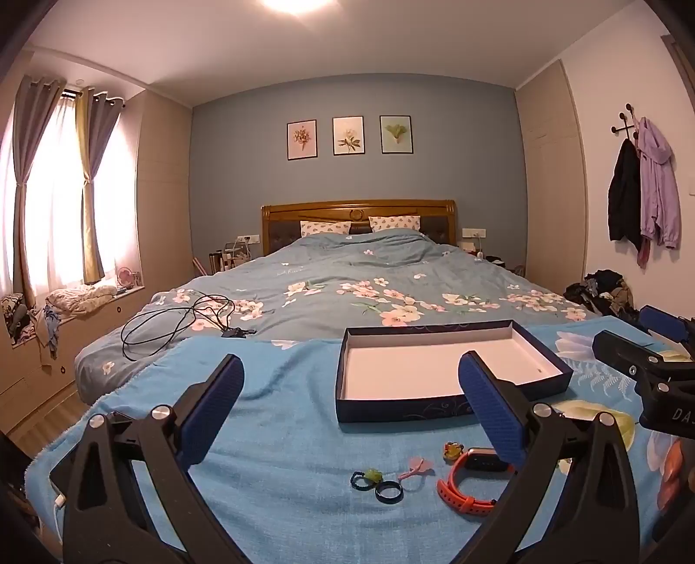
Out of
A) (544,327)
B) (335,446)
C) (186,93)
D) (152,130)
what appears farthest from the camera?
(186,93)

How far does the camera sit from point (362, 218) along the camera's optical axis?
91.62 inches

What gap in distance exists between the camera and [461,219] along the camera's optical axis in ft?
7.756

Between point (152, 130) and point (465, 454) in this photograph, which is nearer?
point (465, 454)

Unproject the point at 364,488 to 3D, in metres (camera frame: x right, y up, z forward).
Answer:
(0.011, -0.169, 0.168)

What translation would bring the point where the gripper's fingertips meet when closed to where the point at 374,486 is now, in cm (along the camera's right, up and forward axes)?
(2.0, -13.4, 4.0)

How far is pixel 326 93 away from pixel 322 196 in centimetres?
109.9

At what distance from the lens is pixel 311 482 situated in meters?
0.174

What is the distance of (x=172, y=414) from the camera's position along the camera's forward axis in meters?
0.060

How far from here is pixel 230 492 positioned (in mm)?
152

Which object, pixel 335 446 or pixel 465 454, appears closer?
pixel 465 454

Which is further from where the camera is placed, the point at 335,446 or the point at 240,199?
the point at 240,199

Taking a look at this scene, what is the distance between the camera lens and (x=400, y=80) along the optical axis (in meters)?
2.088

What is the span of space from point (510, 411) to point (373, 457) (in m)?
0.191

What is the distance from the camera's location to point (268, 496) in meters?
0.154

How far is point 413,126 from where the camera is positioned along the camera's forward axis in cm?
219.8

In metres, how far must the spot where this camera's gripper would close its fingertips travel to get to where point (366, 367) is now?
0.252

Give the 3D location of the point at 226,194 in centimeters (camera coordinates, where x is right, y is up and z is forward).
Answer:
(-129.6, 88.8, 247.5)

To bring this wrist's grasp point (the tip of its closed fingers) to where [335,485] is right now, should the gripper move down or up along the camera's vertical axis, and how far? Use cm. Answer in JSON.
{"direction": "down", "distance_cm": 13.5}

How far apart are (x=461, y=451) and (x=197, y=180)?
3145 millimetres

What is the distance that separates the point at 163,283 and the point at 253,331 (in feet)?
6.937

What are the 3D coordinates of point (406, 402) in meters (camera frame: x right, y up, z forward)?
(0.056, -0.124, 0.245)

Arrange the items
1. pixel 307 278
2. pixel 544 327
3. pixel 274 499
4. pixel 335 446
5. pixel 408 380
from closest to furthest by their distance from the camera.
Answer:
1. pixel 274 499
2. pixel 335 446
3. pixel 408 380
4. pixel 544 327
5. pixel 307 278

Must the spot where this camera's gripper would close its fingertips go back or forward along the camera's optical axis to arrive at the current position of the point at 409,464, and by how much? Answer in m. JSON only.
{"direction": "forward", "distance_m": 0.062}

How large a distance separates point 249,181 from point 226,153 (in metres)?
0.448

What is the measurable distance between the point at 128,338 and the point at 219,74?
2.441 metres

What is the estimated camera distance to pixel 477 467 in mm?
171
